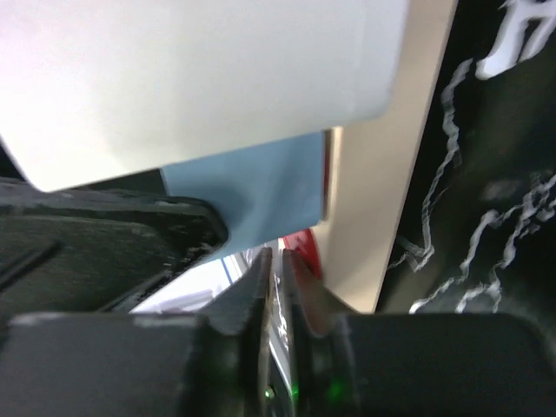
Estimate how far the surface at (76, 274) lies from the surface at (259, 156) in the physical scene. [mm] 49 millimetres.
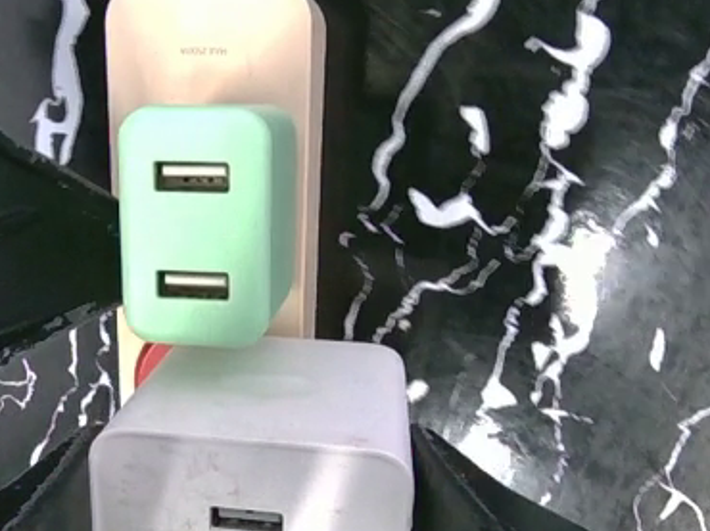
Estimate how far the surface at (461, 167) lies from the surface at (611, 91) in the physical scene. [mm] 37 millimetres.
